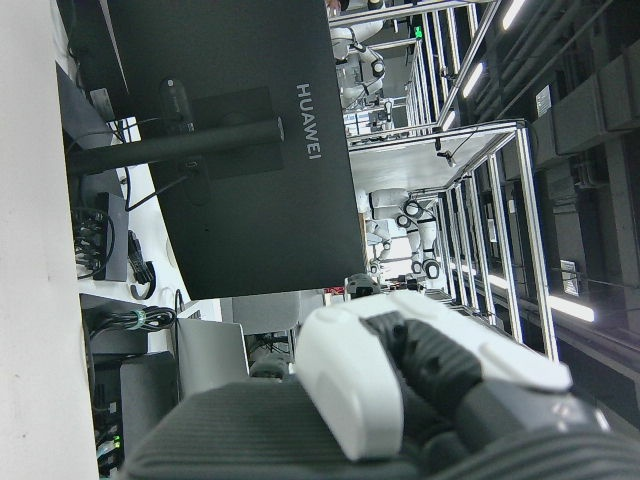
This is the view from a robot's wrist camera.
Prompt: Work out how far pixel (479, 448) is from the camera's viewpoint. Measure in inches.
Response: Approximately 3.2 in.

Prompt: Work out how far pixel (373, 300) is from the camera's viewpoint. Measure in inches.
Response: Approximately 4.8 in.

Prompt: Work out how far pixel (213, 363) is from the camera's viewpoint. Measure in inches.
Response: Approximately 36.4 in.

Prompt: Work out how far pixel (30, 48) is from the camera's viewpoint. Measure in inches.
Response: Approximately 20.8 in.

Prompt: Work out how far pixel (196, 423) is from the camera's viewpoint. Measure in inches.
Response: Approximately 3.8 in.

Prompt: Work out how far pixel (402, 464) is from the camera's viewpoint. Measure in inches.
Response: Approximately 3.4 in.

